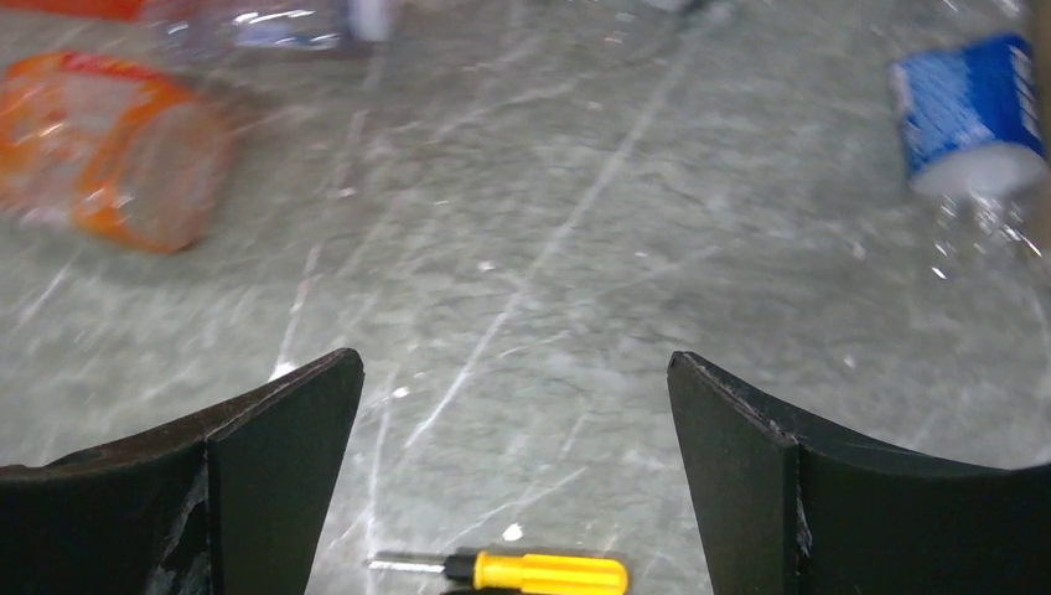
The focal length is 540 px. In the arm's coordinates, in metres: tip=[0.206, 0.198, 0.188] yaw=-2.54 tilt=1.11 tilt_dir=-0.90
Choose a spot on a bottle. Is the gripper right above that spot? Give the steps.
Bottle: at (961, 50)
Where the gripper would land: (570, 396)
Error right in the picture ≈ 0.228 m
Error up in the picture ≈ 0.189 m
Picture right, in the arm's axes = (cos(yaw), sin(yaw)) = (cos(-2.54), sin(-2.54)) = (-0.824, -0.566)
Picture up, in the arm's axes = (-sin(yaw), cos(yaw)) = (0.566, -0.824)
Move = error right × picture right + error up × picture up = 0.228 × (-0.824, -0.566) + 0.189 × (0.566, -0.824) = (-0.081, -0.285) m
Target = tip + move = (0.206, 0.198) + (-0.081, -0.285) = (0.125, -0.087) m
Length of the move = √((-0.081)² + (-0.285)²) = 0.296 m
Lined up (within 0.02 m)? 0.296 ≥ 0.02, so no
